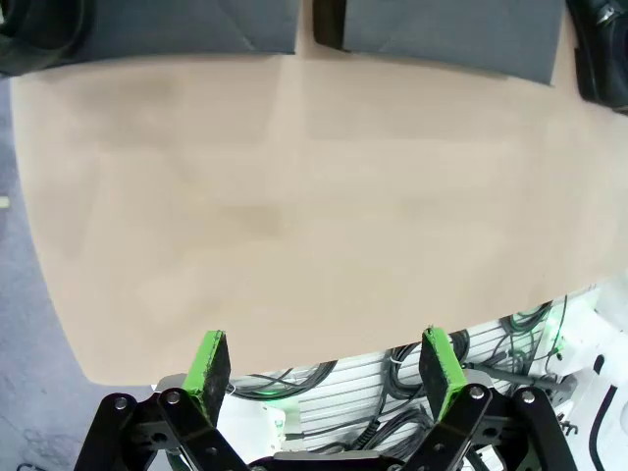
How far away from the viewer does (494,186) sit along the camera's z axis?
0.35 metres

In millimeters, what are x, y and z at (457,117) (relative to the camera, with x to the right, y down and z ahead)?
(142, -120, 315)

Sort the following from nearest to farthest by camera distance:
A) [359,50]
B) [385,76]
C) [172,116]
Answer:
1. [359,50]
2. [172,116]
3. [385,76]

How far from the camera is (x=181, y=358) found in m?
0.34

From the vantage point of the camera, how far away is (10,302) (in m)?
1.07

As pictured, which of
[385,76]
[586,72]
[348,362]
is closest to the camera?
[385,76]

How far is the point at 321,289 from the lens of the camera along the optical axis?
34.4cm

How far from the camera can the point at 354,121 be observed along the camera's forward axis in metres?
0.29

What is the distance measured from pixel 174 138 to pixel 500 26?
0.28 metres

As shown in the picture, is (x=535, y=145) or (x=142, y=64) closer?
(x=142, y=64)

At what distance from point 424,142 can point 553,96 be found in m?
0.20

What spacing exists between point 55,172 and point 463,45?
35.0 cm

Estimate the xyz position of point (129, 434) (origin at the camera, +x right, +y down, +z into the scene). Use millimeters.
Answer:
(-53, 56, 81)

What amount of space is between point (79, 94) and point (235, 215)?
0.17 meters

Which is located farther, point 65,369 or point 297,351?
point 65,369

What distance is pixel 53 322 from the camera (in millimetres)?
1148

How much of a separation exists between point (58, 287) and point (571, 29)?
25.97 inches

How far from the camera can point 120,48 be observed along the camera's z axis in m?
0.18

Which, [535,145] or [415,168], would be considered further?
[535,145]

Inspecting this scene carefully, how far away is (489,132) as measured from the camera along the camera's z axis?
0.33m

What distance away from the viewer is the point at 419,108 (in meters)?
0.30

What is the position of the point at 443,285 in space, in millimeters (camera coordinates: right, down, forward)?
(147, 52, 381)

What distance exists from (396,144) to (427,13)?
127mm
